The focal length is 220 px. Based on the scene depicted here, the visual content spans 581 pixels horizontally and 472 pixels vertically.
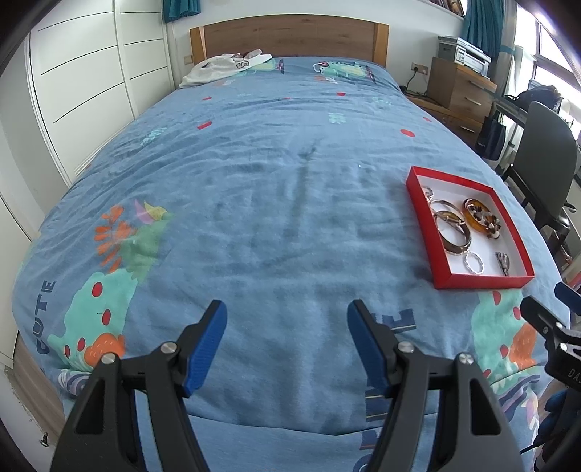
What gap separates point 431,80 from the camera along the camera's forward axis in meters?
1.219

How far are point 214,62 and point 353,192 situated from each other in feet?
4.892

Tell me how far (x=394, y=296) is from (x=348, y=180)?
0.632 ft

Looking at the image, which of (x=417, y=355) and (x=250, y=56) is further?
(x=250, y=56)

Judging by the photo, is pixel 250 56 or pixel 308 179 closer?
pixel 308 179

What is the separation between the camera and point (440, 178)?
0.312 m

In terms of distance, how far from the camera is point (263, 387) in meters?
0.171

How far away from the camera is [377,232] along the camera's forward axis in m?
0.264

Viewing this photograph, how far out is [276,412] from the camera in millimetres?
158

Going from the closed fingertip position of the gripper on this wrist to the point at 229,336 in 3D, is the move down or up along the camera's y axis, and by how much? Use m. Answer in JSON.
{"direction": "down", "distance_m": 0.054}

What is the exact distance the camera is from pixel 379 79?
100.6 centimetres

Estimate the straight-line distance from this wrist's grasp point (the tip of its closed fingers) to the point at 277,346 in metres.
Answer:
0.087

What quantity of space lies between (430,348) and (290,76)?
4.330 ft

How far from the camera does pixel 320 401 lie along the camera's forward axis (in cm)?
16.4

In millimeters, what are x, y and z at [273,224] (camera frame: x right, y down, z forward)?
(-18, -25, 283)

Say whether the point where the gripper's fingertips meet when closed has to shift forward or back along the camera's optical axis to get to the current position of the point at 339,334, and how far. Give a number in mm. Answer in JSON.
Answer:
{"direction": "forward", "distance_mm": 66}

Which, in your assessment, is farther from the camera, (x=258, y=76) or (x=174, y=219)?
(x=258, y=76)

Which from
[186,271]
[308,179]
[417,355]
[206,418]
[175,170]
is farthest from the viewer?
[175,170]

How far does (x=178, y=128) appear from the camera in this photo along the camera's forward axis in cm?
51.4

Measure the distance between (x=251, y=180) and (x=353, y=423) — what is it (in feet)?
1.136

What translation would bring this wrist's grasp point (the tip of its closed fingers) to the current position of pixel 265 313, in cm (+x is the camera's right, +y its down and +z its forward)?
(-2.2, 3.4, 8.2)

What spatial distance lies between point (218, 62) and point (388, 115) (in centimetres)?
120.9

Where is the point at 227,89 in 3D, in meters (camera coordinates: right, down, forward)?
(-0.276, -0.713, 0.819)

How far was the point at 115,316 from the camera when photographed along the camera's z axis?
0.674ft

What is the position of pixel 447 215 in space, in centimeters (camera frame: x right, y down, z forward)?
(25.0, -4.4, 28.1)

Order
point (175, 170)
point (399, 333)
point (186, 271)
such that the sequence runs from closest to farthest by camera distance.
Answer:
point (399, 333) < point (186, 271) < point (175, 170)

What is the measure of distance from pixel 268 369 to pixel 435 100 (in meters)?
2.130
